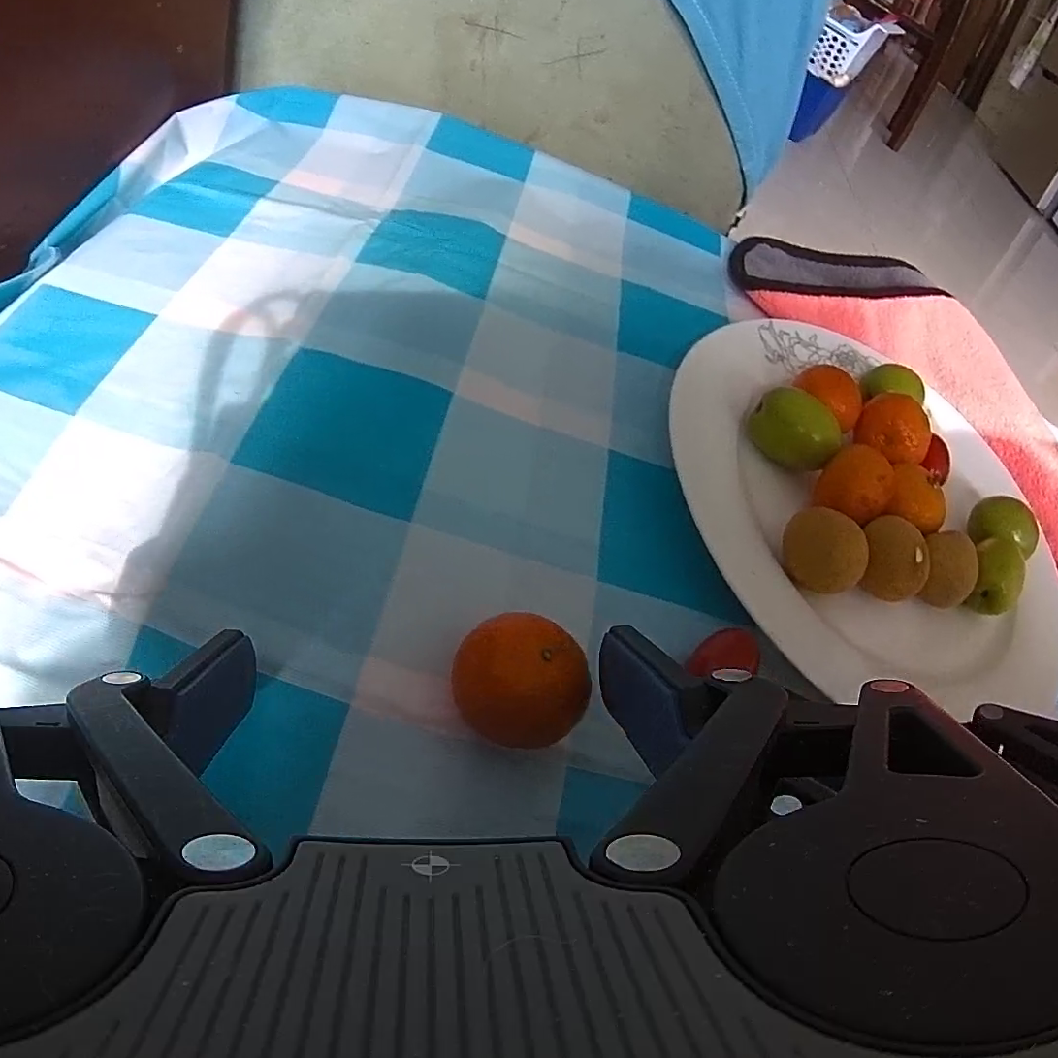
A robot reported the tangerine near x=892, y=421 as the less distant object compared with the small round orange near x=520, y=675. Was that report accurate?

no

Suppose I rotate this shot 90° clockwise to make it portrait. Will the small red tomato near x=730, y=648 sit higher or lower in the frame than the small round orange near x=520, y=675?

lower

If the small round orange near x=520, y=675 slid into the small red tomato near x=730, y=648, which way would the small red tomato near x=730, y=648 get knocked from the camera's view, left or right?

right

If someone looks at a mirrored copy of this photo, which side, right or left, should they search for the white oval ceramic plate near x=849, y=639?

left

